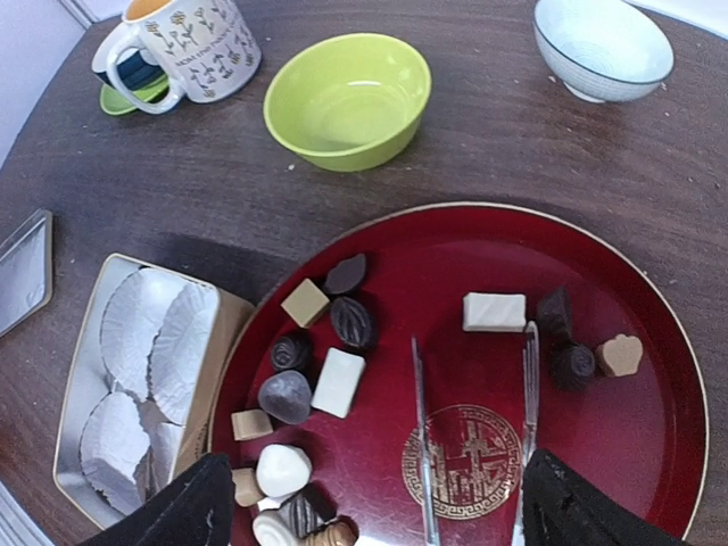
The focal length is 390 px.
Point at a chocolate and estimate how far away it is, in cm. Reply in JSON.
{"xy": [347, 275], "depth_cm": 23.3}
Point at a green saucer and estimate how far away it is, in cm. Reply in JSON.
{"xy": [115, 105], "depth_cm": 35.2}
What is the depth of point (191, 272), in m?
0.28
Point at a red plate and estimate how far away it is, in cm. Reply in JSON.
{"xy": [633, 432], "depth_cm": 18.1}
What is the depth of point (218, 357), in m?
0.21
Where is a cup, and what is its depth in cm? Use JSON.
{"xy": [200, 40], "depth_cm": 25.5}
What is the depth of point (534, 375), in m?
0.20
